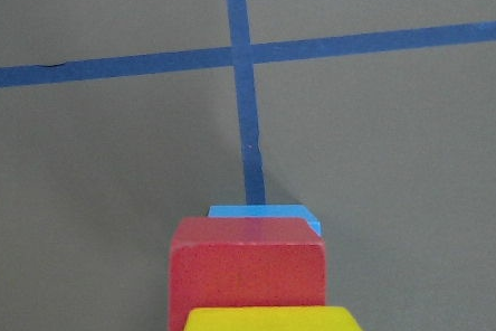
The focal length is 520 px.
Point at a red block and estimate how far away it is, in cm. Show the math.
Pixel: (229, 262)
Edge pixels: (170, 292), (325, 292)
Span in pixels = 325 − 170 = 155 px
True span ≈ 5.0 cm
Distance from the camera = focal length × true span / span in pixels = 520 × 5.0 / 155 = 16.8 cm
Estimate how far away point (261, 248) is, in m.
0.167
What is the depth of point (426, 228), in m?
0.265
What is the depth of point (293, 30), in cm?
26.4
